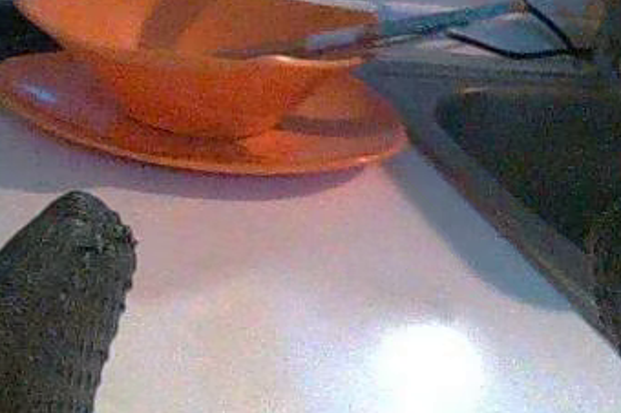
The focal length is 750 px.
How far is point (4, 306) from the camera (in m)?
0.07
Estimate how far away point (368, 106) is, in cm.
47.3
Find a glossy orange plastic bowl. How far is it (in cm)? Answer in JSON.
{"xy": [150, 33], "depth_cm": 47.0}
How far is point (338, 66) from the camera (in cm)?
35.8
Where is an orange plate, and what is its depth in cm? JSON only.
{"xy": [346, 127], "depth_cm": 44.8}
